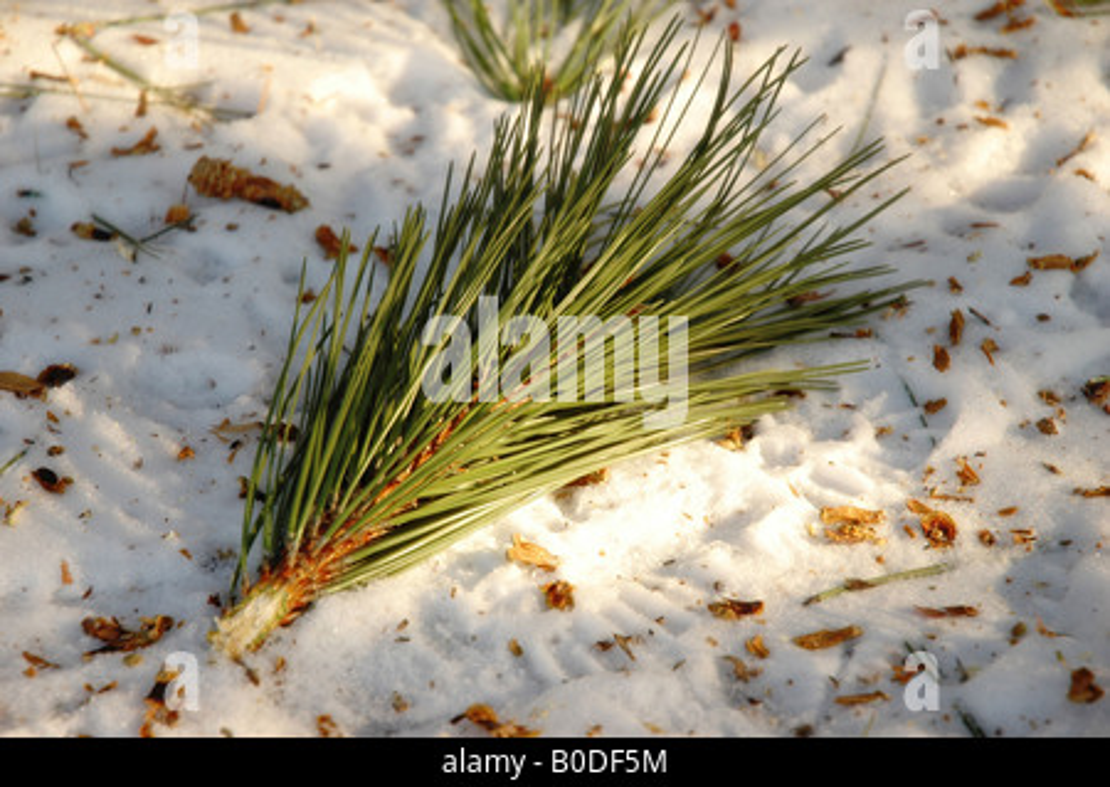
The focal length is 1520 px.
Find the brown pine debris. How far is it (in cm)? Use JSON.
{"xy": [242, 186], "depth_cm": 48.1}
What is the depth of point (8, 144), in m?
0.488
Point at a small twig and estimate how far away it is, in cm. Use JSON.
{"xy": [879, 580], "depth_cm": 38.5}
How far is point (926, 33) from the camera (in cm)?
51.8
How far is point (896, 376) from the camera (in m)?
0.431
